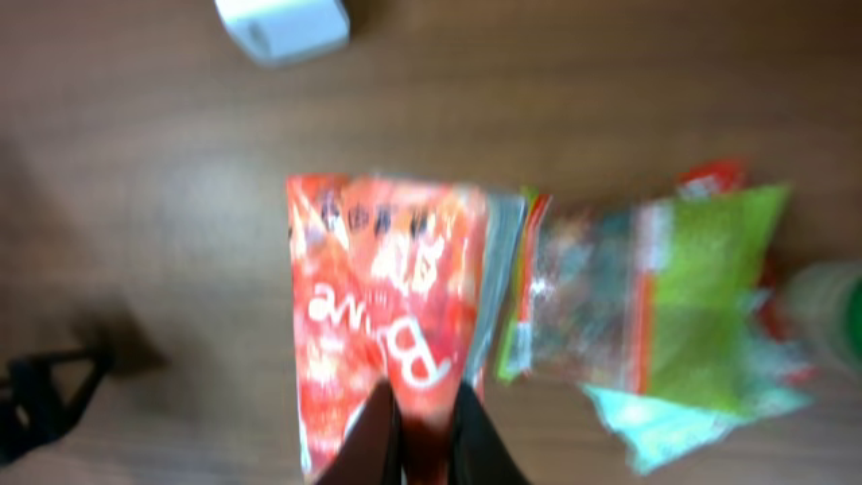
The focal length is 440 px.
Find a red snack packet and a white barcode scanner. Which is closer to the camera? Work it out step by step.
Red snack packet: at (387, 235), depth ≈ 8.8 cm
White barcode scanner: at (286, 31), depth ≈ 34.2 cm
Comparison: 8.8 < 34.2
Closer to the camera: red snack packet
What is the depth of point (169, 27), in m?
0.405
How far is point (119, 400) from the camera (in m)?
0.391
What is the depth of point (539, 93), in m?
0.334
